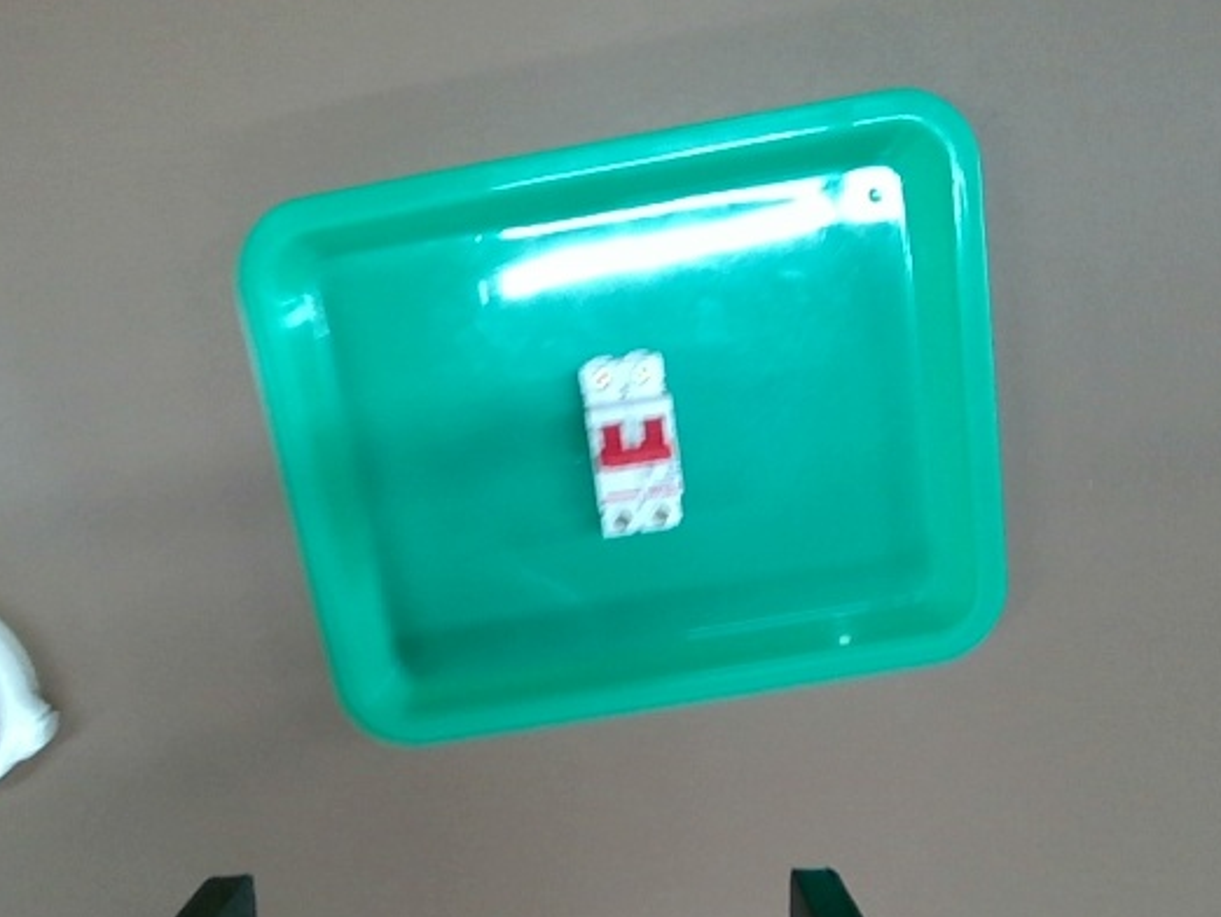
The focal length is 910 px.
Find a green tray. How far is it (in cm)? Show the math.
Position in the image: (794, 251)
Opposite edges: (287, 487), (989, 362)
Span in pixels = sqrt((989 - 287)**2 + (487 - 362)**2) = 713 px
Physical span ~ 33.0 cm
Depth = focal length * physical span / span in pixels = 910 * 33.0 / 713 = 42.1 cm
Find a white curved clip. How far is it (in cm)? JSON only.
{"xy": [24, 724], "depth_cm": 46.6}
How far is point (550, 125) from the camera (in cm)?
41.2
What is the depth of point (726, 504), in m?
0.46
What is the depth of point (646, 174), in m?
0.40
